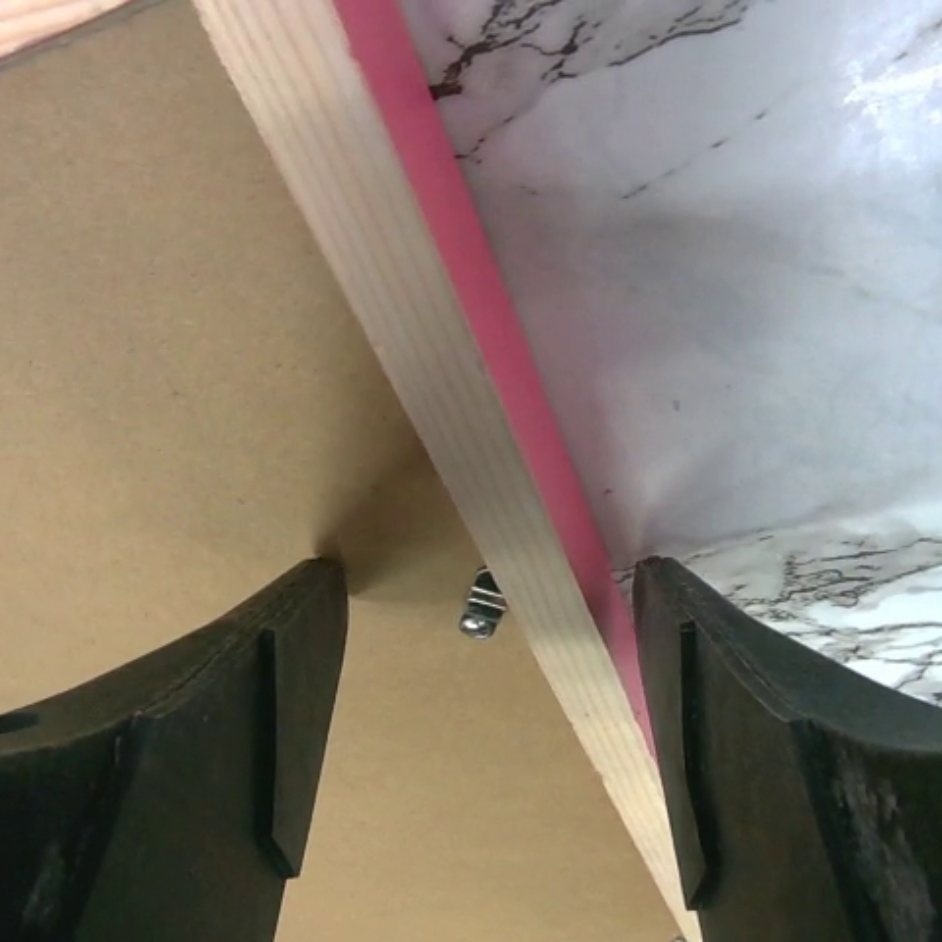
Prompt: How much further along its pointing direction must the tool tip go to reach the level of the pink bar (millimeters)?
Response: Close to 16 millimeters.

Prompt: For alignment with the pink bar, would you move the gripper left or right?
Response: Left, no doubt.

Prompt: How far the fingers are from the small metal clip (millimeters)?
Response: Roughly 11 millimeters.

